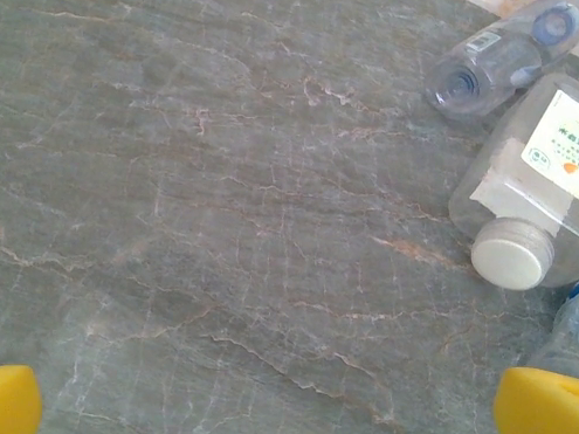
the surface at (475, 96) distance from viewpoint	33.4 centimeters.
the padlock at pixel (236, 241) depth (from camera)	No padlock in this image.
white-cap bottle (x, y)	(548, 190)
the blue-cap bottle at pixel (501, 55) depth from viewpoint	33.1 centimeters.
